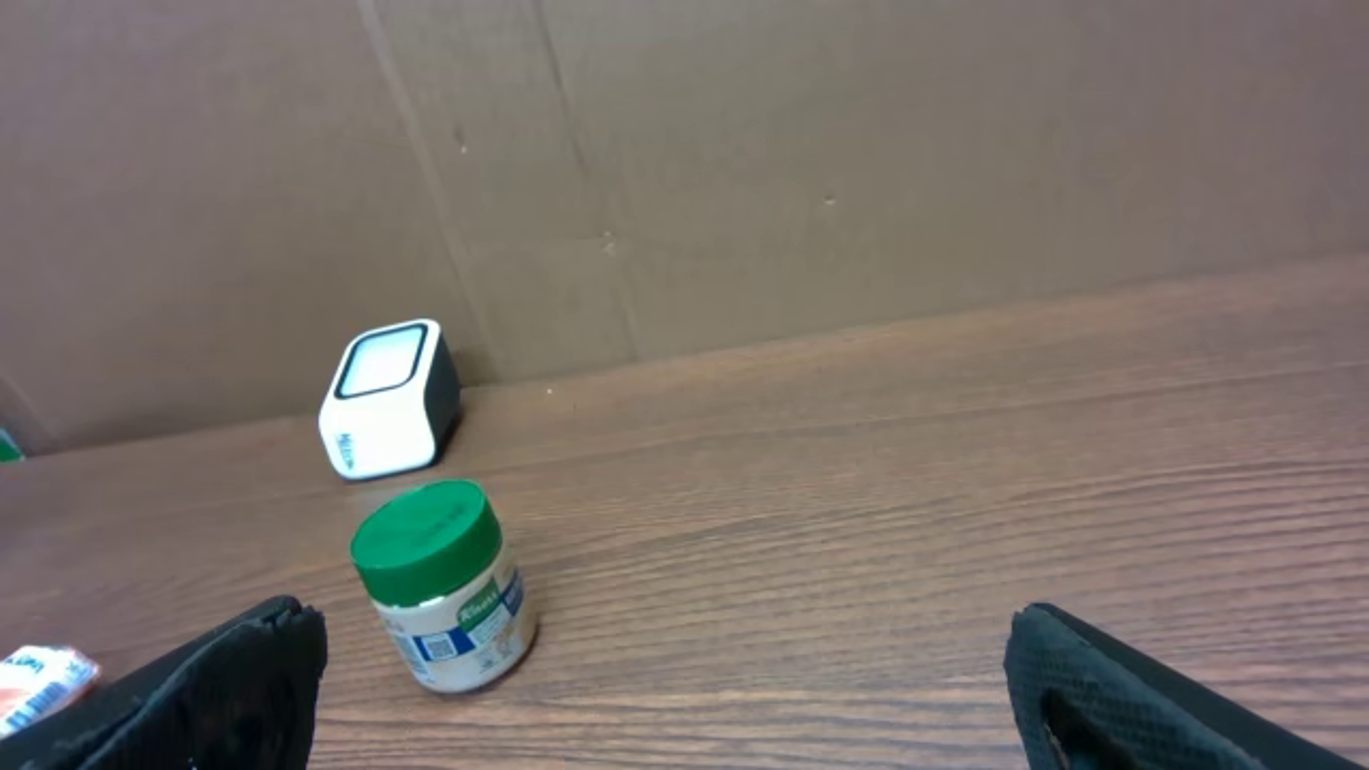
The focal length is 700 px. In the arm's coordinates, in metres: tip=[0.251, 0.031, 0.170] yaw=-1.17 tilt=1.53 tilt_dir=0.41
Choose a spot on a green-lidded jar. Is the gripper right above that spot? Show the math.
Green-lidded jar: at (431, 555)
Going straight down, the gripper lands: below the image
Offset right in the image ≈ -0.135 m
Offset up in the image ≈ 0.167 m
Image right, in the arm's axes = (cos(yaw), sin(yaw)) = (cos(-1.17), sin(-1.17)) = (0.390, -0.921)
Image up, in the arm's axes = (-sin(yaw), cos(yaw)) = (0.921, 0.390)
Move = offset right × image right + offset up × image up = -0.135 × (0.390, -0.921) + 0.167 × (0.921, 0.390) = (0.101, 0.189) m
Goal = tip + move = (0.251, 0.031) + (0.101, 0.189) = (0.352, 0.220) m
Distance to move = √(0.101² + 0.189²) = 0.214 m
Lined up (within 0.02 m)? 0.214 ≥ 0.02, so no
